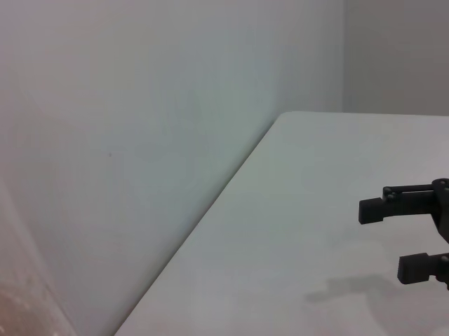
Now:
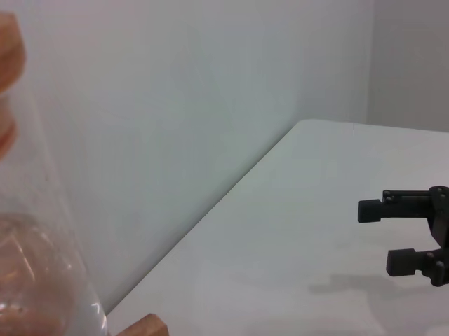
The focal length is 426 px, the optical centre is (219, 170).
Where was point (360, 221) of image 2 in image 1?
[361, 222]
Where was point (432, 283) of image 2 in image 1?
[447, 288]
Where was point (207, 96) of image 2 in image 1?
[185, 98]
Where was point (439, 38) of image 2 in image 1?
[410, 19]
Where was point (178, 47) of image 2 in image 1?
[150, 50]
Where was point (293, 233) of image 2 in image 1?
[288, 236]
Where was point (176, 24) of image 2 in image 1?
[146, 24]
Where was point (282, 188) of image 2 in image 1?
[270, 188]
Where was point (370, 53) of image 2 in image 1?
[342, 39]
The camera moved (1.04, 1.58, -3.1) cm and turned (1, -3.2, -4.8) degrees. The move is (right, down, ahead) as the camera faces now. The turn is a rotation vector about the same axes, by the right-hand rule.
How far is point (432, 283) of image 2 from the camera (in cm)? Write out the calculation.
Same point in image 1: (447, 288)
Lens distortion: small
With the camera's turn undone = (447, 288) rotated by (-1, 3.2, 4.8) degrees = (468, 320)
Shift in y = 320 − 283 = 37 px
Pixels from centre = 320 − 170 = 150 px
Depth = (focal length × move down − pixels from centre × move ahead) ÷ shift = (426 × 1.58 − 150 × (-3.1)) ÷ 37 = (673.08 − (-465)) ÷ 37 = 1138.08 ÷ 37 = 30.8 cm
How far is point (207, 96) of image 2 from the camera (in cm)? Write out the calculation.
Same point in image 1: (185, 98)
Lens distortion: small
With the camera's turn undone = (185, 98) rotated by (-1, 3.2, 4.8) degrees = (215, 104)
Shift in x = 215 − 207 = 8 px, too small to triangulate
Estimated depth ≈ 53.7 cm
